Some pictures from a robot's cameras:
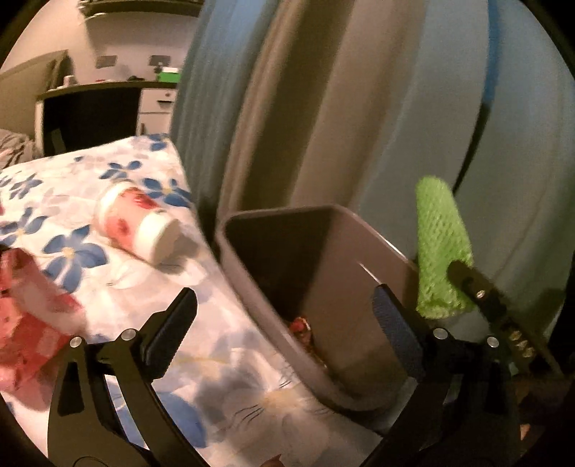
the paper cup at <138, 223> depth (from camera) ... 16.6 centimetres
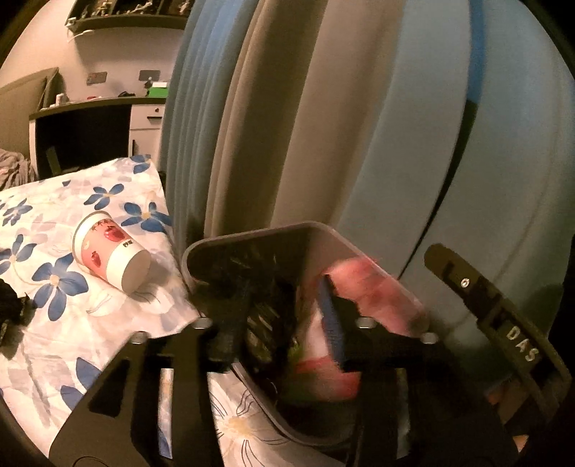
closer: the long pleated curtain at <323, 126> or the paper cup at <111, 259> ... the paper cup
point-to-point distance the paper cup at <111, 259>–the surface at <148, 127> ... 119.5 centimetres
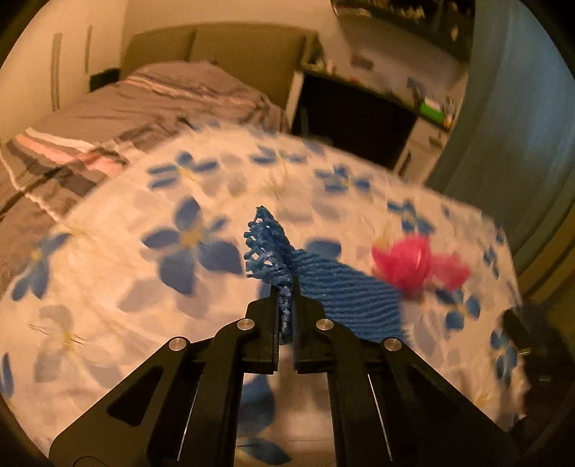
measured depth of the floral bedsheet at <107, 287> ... 13.5 centimetres
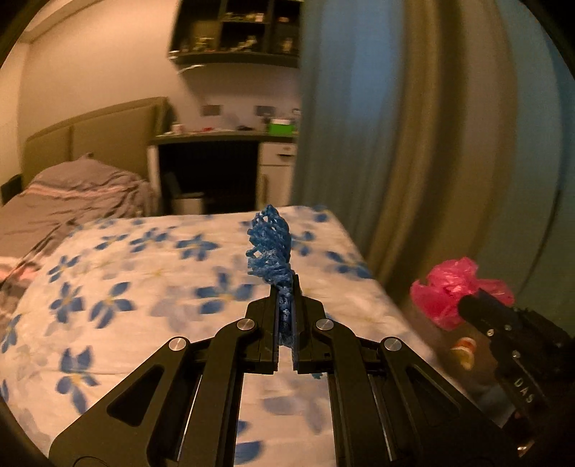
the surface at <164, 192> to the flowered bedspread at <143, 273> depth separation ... 95.8 centimetres
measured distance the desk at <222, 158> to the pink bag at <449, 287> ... 150.7 centimetres
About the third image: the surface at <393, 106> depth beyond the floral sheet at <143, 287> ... 85.3 centimetres
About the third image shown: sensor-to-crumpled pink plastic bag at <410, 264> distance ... 18.5 centimetres
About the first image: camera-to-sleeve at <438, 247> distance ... 14.4 centimetres
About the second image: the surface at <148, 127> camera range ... 97.9 centimetres
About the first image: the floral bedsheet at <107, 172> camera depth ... 29.6 centimetres
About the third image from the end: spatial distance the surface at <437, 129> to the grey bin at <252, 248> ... 27.1 centimetres
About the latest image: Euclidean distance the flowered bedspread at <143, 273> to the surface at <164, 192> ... 115.0 centimetres
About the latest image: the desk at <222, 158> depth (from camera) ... 142.5 centimetres
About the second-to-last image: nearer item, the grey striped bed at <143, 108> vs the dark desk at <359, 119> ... the grey striped bed
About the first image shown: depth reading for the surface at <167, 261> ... 20.2 centimetres
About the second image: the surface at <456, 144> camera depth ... 17.8 centimetres
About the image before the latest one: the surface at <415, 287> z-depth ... 18.5 centimetres
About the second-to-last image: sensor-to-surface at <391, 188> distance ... 37.7 centimetres
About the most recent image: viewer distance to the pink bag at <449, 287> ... 13.3 centimetres
